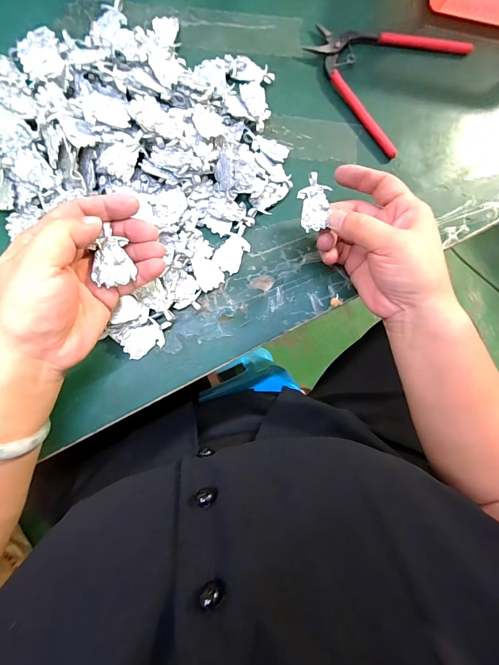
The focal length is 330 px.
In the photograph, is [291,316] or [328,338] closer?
[291,316]

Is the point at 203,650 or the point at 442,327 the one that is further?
the point at 442,327

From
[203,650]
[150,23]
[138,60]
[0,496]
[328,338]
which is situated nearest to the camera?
[203,650]

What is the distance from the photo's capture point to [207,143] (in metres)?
0.277

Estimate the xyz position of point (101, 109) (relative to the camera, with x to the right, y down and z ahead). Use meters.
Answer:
(-0.116, -0.175, 0.257)

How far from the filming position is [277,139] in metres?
0.311

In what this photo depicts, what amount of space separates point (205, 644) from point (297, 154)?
350 mm

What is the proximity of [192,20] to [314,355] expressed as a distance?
2.784ft

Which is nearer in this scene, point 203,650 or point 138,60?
point 203,650

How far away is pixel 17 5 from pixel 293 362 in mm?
905

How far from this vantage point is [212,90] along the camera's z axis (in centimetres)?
29.2

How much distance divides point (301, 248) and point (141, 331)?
15.9cm

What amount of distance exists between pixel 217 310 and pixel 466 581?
22.6 cm

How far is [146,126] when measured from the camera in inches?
10.20

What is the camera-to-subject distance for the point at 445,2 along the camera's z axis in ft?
1.069

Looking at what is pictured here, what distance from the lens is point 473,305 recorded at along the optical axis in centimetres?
111.8

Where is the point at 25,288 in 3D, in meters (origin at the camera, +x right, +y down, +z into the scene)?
(-0.122, -0.024, 0.178)

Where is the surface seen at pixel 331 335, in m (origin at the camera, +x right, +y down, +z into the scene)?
(0.260, 0.008, 1.034)

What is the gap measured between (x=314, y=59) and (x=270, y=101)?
6.5cm

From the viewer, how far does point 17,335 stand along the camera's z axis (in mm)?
181

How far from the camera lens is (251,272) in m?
0.293

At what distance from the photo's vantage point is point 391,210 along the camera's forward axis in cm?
25.3

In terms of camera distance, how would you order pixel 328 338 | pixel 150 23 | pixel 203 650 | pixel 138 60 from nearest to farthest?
pixel 203 650 → pixel 138 60 → pixel 150 23 → pixel 328 338
